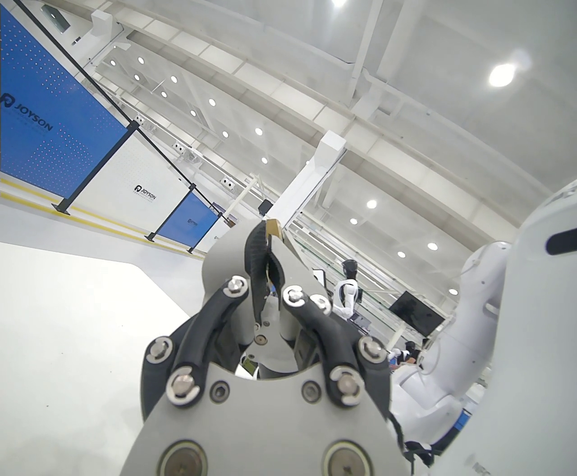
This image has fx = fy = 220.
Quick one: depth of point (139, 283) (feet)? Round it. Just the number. 2
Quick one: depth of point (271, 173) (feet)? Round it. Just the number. 27
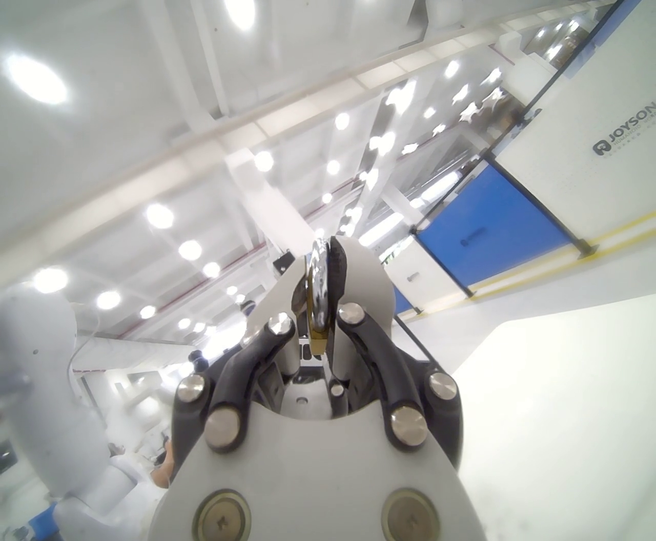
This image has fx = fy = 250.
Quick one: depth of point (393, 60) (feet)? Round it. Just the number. 9
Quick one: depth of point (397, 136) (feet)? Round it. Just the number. 12
